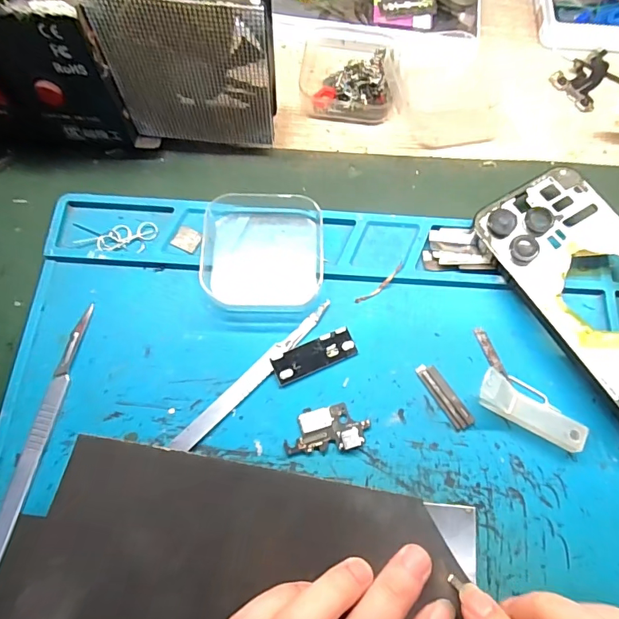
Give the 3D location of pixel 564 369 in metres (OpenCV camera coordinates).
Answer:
(0.136, 0.033, 0.231)

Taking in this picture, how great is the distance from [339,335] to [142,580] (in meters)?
0.14

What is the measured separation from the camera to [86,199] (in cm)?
26.7

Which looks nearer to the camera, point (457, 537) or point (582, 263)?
point (457, 537)

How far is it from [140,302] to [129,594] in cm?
13.9

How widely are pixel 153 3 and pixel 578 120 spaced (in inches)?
10.29

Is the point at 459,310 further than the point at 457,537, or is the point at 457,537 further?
the point at 459,310

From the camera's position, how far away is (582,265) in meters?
0.25

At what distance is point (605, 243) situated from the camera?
238 millimetres

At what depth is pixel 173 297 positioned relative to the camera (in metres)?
0.25

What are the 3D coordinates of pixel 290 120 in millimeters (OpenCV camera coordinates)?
(-11, -119, 299)

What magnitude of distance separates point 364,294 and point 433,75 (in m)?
0.16

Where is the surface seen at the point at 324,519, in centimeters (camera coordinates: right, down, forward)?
(0.7, 9.9, 20.5)

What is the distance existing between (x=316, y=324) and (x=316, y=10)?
0.771 feet

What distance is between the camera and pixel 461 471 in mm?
211

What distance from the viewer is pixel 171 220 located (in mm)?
261

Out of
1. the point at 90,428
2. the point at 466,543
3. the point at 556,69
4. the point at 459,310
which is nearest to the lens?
the point at 466,543

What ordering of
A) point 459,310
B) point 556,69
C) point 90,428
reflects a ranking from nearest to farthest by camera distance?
point 90,428 < point 459,310 < point 556,69

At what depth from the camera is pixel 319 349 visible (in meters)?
0.23

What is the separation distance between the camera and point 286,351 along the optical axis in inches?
9.14

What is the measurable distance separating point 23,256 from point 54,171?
5.6 cm

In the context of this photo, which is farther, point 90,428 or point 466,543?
point 90,428

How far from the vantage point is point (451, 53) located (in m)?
0.31
